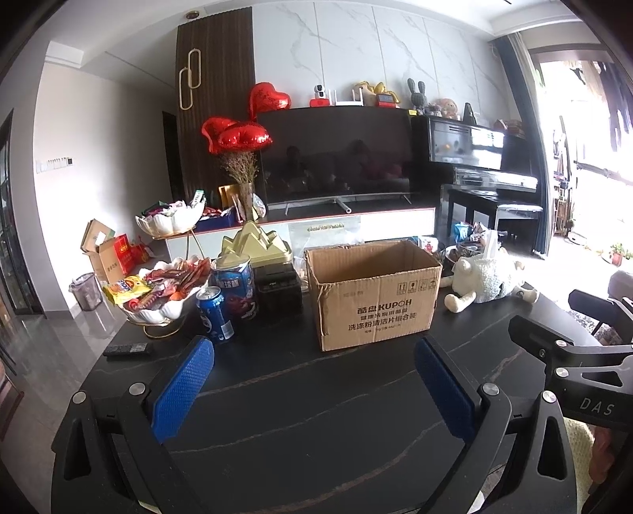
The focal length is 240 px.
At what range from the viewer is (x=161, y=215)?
474mm

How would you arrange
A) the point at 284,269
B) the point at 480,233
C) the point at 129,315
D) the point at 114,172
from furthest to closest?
the point at 114,172, the point at 480,233, the point at 284,269, the point at 129,315

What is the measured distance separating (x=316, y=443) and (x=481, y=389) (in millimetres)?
294

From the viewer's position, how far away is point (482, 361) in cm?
35.0

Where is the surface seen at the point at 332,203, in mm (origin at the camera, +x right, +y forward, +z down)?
(145, 1802, -493)

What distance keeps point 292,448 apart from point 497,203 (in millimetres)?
1991

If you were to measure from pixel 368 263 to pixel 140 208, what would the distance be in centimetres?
313.4

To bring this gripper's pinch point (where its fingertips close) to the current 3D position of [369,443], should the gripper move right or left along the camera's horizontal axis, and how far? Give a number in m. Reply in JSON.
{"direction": "right", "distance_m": 0.077}

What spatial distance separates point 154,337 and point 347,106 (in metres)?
1.786

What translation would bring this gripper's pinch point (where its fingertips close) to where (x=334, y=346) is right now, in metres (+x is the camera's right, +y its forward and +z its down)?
(0.040, 0.307, 0.112)

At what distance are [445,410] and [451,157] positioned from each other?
2072mm

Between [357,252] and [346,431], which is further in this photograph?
[357,252]

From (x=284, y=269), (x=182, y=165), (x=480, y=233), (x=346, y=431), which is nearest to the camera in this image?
(x=346, y=431)

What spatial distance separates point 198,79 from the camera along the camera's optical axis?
128.5cm

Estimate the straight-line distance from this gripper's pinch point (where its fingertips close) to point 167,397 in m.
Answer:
0.083

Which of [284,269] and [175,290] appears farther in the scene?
[284,269]

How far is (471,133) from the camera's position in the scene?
4.897 feet

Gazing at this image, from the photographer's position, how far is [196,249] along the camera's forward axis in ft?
5.011

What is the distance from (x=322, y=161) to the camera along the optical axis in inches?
65.23

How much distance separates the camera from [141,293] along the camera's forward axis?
0.480m

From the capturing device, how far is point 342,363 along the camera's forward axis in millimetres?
415

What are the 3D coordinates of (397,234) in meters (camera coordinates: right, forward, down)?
(0.594, 1.649, -0.245)

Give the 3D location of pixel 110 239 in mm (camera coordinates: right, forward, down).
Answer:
(-1925, 1700, -278)

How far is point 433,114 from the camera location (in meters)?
1.516

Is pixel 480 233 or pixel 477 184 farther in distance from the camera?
pixel 477 184

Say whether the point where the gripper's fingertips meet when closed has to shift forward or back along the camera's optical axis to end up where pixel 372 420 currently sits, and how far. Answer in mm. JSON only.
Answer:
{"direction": "forward", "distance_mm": 169}

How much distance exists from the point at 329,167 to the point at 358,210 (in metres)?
0.401
